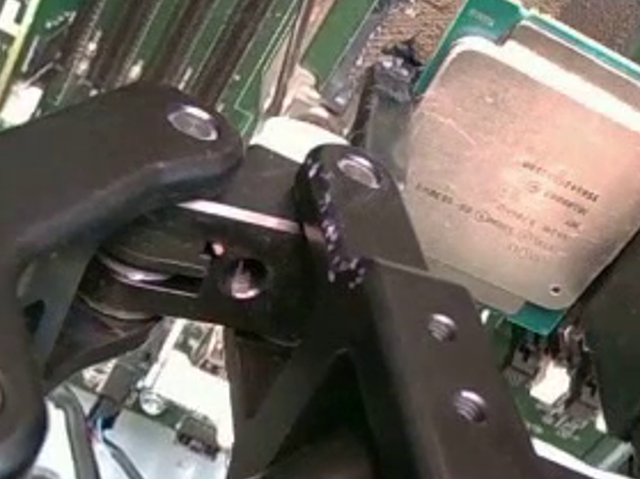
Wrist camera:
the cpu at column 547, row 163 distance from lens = 5.6in.
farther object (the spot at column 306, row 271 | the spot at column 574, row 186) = The spot at column 574, row 186.
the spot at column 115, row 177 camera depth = 3.8in.
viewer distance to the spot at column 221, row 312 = 4.5in.
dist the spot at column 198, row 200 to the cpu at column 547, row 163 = 2.4in.
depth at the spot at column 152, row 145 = 4.1in.
